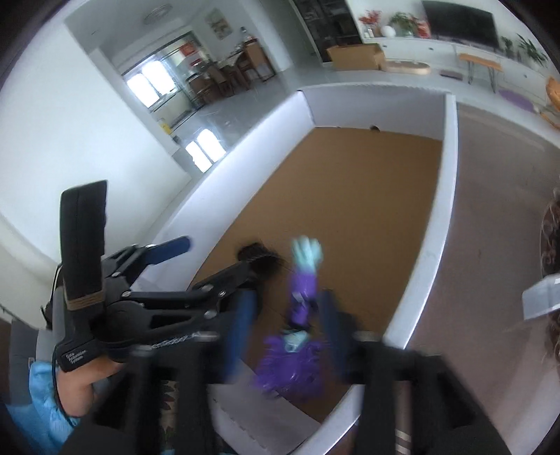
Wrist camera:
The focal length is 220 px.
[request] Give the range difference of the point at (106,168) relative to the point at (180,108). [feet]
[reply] -8.5 ft
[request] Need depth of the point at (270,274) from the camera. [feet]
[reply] 0.9 ft
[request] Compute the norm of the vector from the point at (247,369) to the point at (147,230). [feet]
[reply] 6.9 ft
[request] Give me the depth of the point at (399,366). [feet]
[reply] 0.2 ft
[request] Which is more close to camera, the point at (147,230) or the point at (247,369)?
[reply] the point at (247,369)
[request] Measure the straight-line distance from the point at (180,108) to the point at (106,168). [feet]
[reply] 12.0 ft
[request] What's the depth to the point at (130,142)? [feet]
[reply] 4.5 ft
